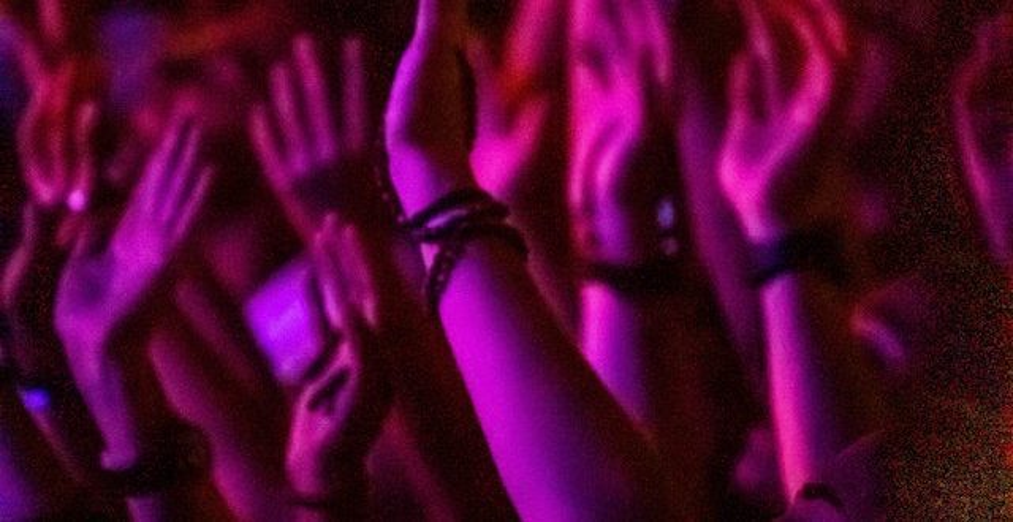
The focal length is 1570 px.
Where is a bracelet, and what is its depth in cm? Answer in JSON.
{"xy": [163, 464], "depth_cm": 95.0}
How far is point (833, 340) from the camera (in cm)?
94.5
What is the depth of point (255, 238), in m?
1.067
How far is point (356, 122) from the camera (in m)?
1.000
